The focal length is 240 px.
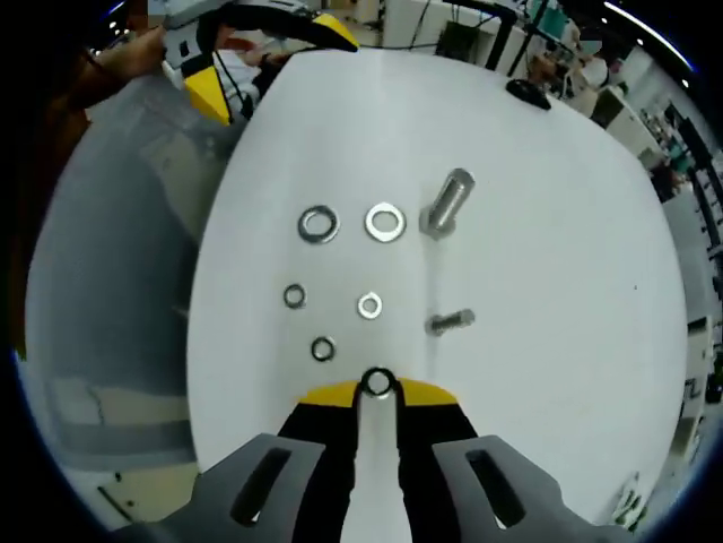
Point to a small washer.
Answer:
[376, 382]

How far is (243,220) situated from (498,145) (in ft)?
0.995

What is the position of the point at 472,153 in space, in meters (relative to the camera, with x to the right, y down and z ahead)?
(0.116, -0.139, 0.228)

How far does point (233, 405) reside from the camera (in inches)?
5.90

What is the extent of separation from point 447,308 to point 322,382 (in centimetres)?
11.1

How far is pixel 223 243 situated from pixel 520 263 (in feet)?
0.901

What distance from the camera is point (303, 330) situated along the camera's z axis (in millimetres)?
171

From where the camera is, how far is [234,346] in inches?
6.45

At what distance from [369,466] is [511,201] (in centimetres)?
27.8

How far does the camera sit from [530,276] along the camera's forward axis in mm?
189

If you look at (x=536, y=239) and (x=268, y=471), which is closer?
(x=268, y=471)

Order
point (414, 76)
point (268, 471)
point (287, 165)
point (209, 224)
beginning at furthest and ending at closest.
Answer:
point (414, 76), point (287, 165), point (209, 224), point (268, 471)

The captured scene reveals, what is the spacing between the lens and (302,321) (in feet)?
0.565

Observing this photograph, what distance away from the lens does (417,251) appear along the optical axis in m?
0.191

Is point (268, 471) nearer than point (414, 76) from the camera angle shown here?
Yes

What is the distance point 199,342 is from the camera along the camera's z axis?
0.533ft

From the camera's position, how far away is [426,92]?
10.34 inches

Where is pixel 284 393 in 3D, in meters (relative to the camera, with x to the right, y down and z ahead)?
(-0.064, 0.087, 0.156)
